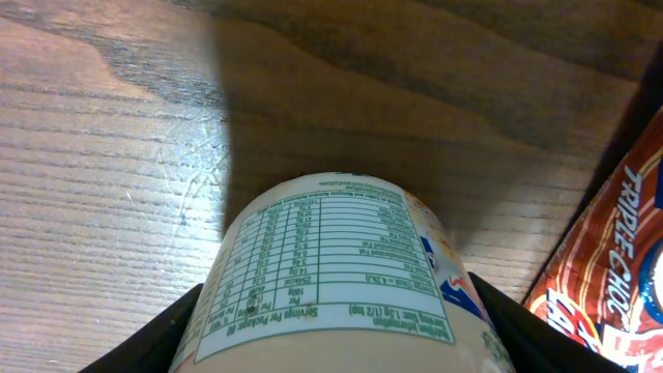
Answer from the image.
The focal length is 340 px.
[INFO] d(the spot at pixel (370,150), the cream jar at (332,270)): 3.5 cm.
[INFO] farther from camera (the spot at pixel (529,256) vs the cream jar at (332,270)): The spot at pixel (529,256).
[INFO] depth at the spot at pixel (442,310): 6.1 cm.
